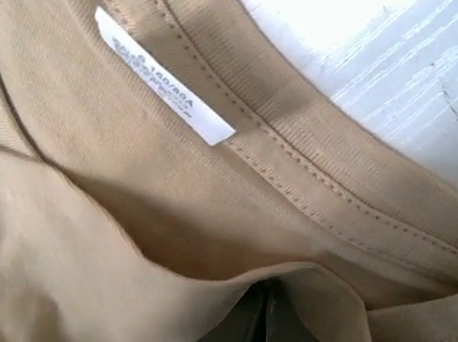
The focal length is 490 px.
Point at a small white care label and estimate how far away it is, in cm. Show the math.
Location: (215, 130)
Edges: (97, 22), (223, 138)
Size in the image = √((223 − 97)² + (138 − 22)²) = 171 px
Physical size ≈ 3.8 cm
Depth = focal length × physical size ÷ size in the image = 490 × 3.8 ÷ 171 = 10.9 cm
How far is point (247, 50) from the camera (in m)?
0.105
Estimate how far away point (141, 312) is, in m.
0.162
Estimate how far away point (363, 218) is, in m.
0.121
